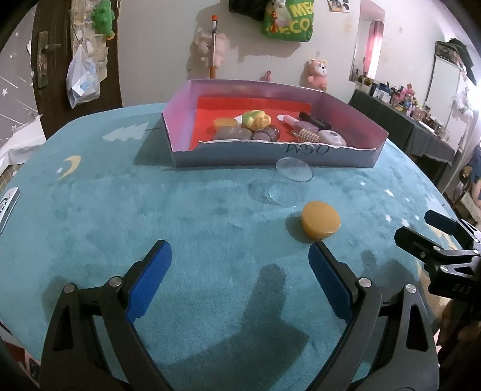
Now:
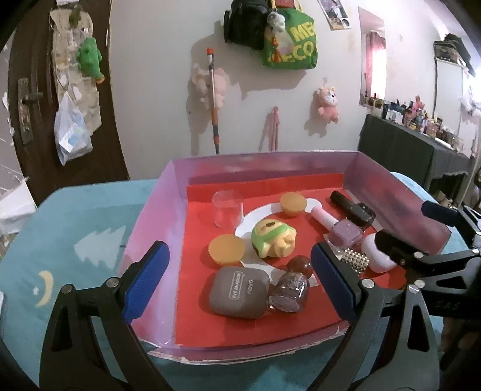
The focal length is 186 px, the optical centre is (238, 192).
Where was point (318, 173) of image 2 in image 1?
[292, 101]
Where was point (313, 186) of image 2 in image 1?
[287, 108]
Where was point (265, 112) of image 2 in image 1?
[258, 75]
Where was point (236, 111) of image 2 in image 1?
[232, 72]
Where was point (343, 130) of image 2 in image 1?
hidden
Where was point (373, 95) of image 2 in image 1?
[364, 73]
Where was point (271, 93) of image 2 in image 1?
[266, 59]
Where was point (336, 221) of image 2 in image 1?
[298, 121]
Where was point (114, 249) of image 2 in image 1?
[141, 131]
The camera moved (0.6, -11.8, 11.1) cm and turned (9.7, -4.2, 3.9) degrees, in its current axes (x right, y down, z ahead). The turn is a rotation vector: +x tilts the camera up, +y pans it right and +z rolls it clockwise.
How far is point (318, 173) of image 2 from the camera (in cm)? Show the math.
Match in image 1: (292, 101)
Lens distortion: too large to triangulate
Depth ~ 28.3 cm
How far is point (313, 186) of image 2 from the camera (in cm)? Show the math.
Match in image 1: (287, 108)
Lens distortion: too large to triangulate
Depth ~ 28.2 cm
